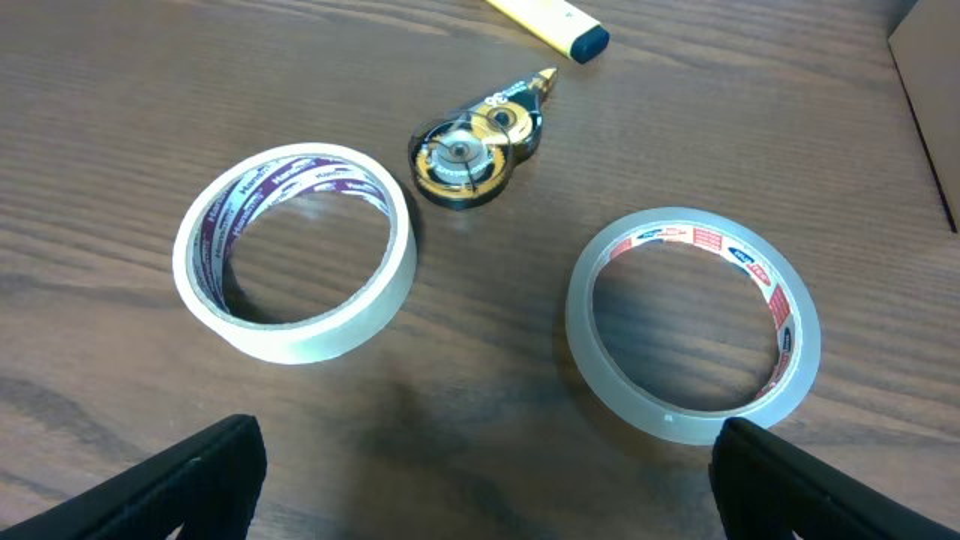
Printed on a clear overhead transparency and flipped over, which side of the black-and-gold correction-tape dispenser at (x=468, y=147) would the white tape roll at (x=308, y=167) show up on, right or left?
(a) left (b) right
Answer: b
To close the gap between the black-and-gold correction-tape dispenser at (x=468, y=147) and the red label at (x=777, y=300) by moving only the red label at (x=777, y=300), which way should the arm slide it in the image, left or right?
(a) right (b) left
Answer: b
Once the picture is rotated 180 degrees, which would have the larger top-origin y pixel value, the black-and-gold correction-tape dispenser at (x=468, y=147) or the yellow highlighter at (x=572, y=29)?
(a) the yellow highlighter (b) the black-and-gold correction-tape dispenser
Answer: a
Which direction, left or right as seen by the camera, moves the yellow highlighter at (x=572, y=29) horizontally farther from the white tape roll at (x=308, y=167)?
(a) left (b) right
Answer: b
